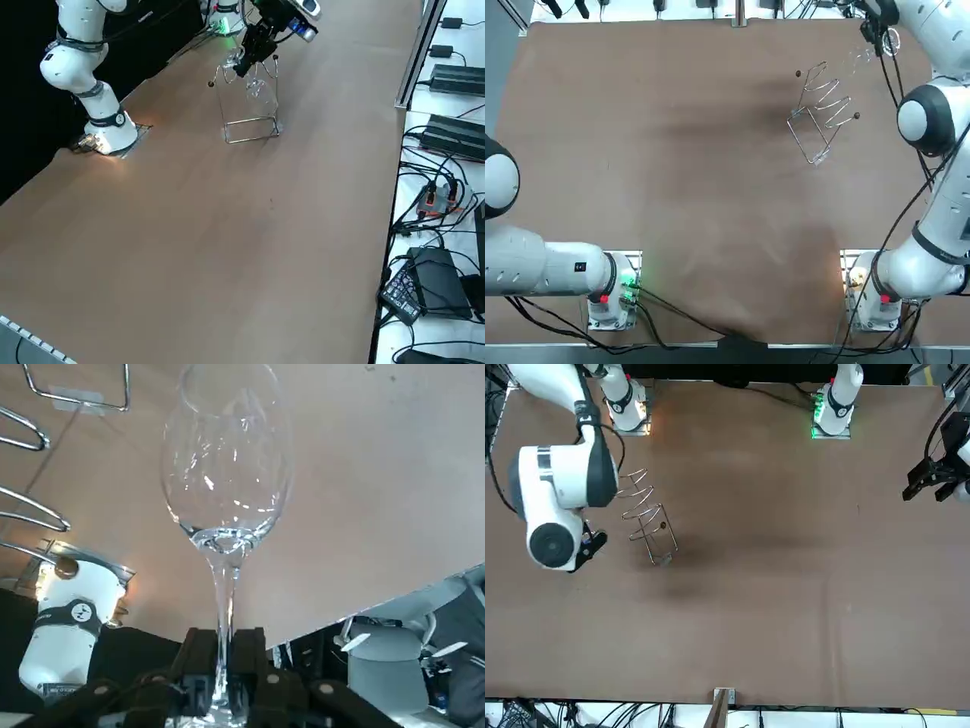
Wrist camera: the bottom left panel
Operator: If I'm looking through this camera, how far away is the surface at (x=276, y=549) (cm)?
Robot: approximately 65.5 cm
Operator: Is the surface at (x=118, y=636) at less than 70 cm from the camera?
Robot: no
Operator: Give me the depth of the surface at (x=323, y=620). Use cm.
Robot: approximately 93.1 cm
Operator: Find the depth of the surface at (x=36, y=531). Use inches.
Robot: approximately 23.6 in
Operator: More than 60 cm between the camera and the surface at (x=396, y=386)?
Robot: no
